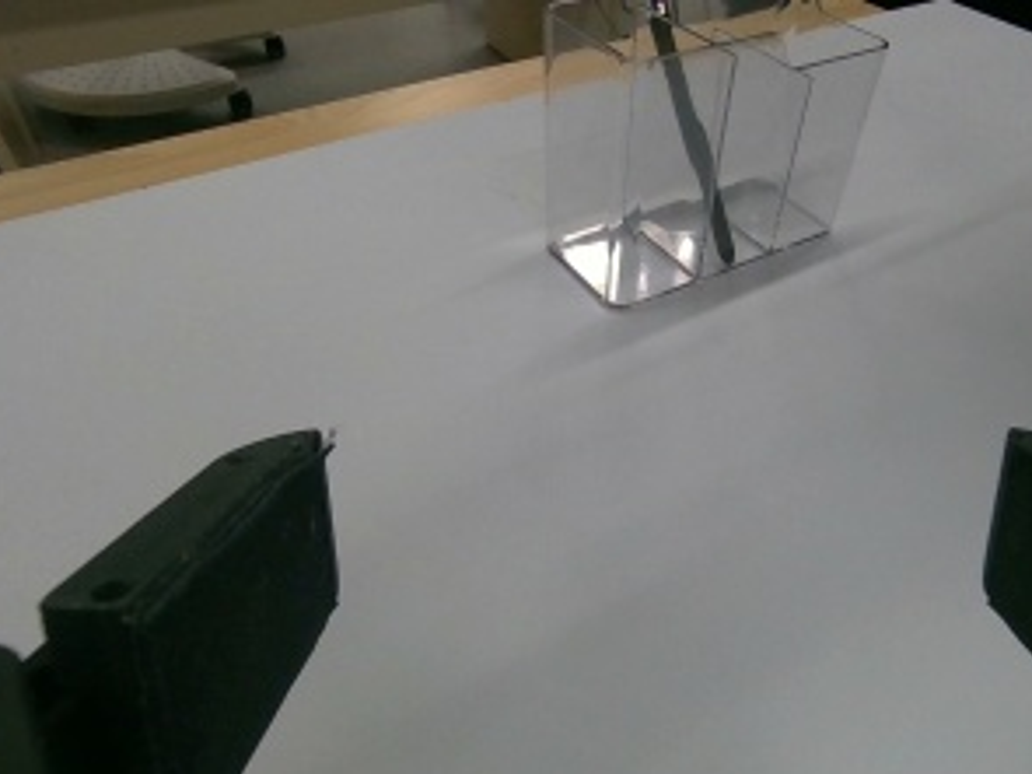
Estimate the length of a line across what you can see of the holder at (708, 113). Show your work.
Real span ≈ 13.2 cm
Edge pixels: (547, 154), (851, 154)
Span in the image = 851 - 547 = 304 px
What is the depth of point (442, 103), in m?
0.49
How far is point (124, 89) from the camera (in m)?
1.58
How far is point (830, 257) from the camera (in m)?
0.35
